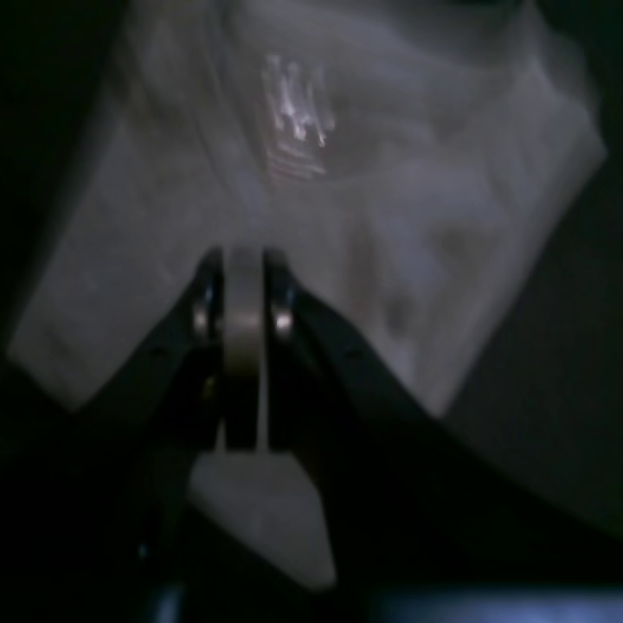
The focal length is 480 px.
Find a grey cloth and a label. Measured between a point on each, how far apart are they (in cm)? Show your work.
Grey cloth: pixel (321, 200), depth ≈ 21.3 cm
Label: pixel (294, 118), depth ≈ 21.9 cm
Gap in the image plane ≈ 4.1 cm
Depth gap = 21.9 - 21.3 = 0.6 cm
Straight-line distance = √(gap in the image plane² + depth gap²) = √(4.1² + 0.6²) = 4.1 cm
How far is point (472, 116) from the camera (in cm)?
20.8
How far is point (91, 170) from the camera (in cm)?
25.7
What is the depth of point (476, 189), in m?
0.204
